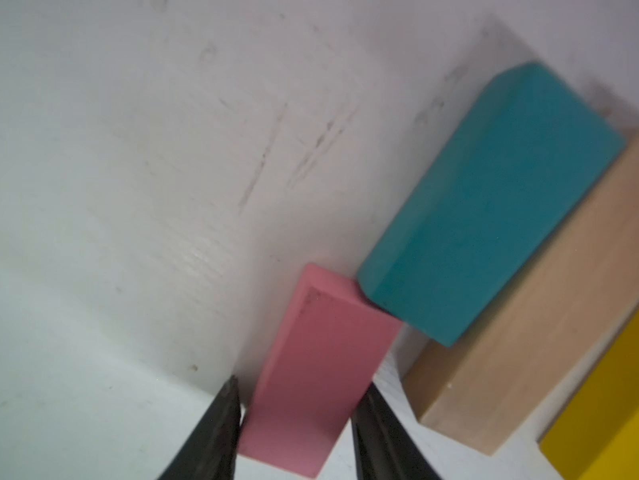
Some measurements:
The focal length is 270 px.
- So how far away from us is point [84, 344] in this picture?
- about 79 millimeters
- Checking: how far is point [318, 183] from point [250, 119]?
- about 22 millimeters
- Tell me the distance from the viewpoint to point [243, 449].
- about 83 millimeters
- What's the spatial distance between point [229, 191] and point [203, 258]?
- about 20 millimeters
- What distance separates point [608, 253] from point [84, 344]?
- about 148 millimeters
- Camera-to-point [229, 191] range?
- about 69 millimeters
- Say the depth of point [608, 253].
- about 72 millimeters
